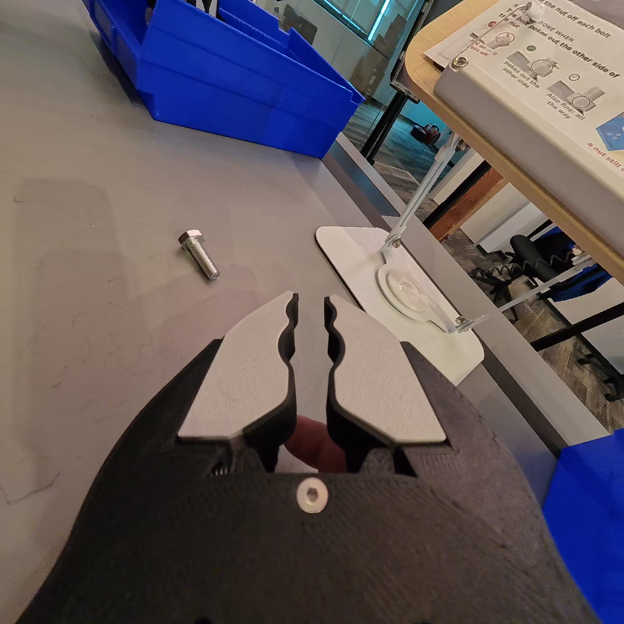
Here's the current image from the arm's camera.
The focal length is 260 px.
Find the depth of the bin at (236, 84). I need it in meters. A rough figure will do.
0.28 m
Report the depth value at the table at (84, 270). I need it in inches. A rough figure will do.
6 in
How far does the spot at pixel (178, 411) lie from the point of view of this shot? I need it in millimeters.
70 mm
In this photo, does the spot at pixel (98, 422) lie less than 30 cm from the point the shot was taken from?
Yes
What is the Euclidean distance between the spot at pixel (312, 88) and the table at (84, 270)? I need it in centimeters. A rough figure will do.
34 cm
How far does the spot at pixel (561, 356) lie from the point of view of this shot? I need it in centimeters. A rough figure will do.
273 cm
